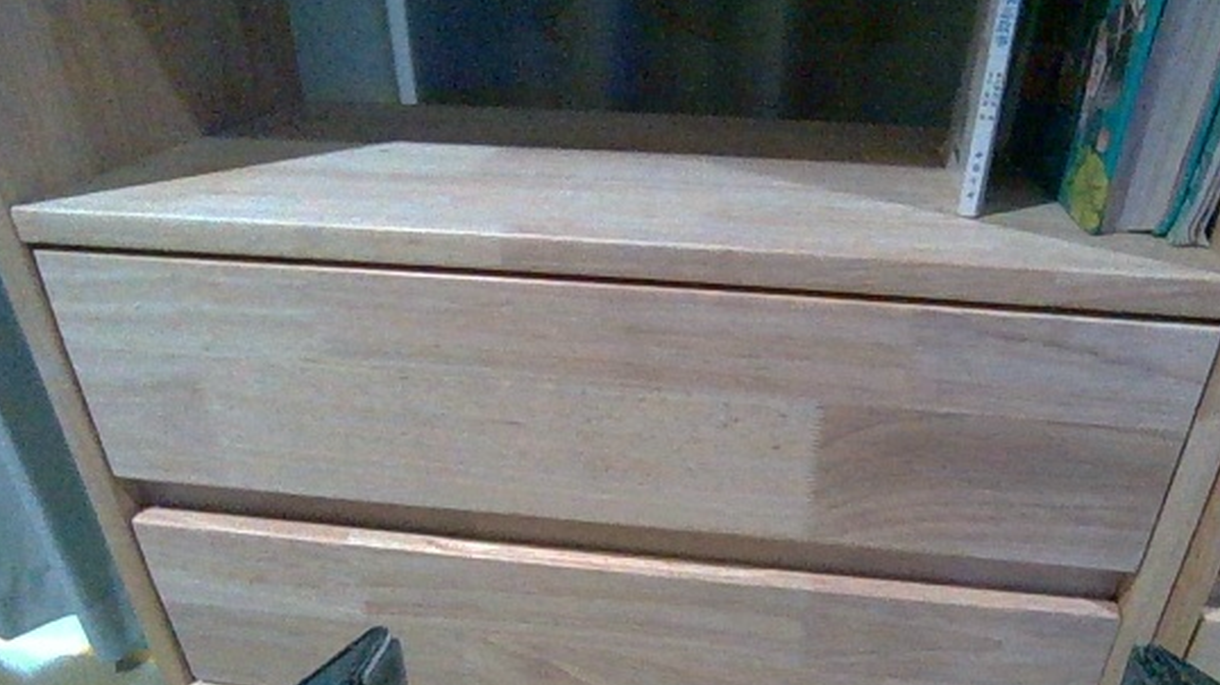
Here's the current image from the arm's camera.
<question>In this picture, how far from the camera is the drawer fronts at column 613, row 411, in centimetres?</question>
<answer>43.0 cm</answer>
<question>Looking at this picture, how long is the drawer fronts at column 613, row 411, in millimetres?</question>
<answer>542 mm</answer>
